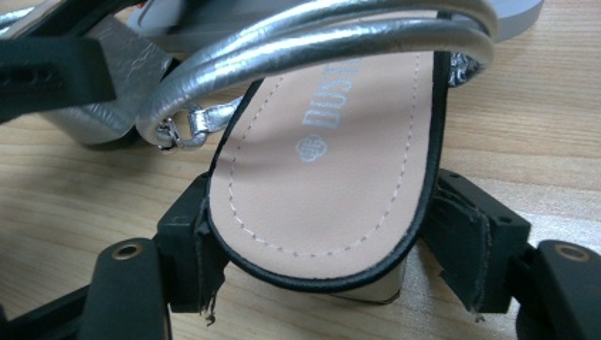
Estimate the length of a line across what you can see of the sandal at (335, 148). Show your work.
Actual size ≈ 4.6 cm
Opposite edges: (303, 26), (371, 280)
Size in the image = √((371 − 303)² + (280 − 26)²) = 263 px
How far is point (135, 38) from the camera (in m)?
0.141
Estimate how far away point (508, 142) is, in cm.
11.4
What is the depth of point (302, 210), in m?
0.066
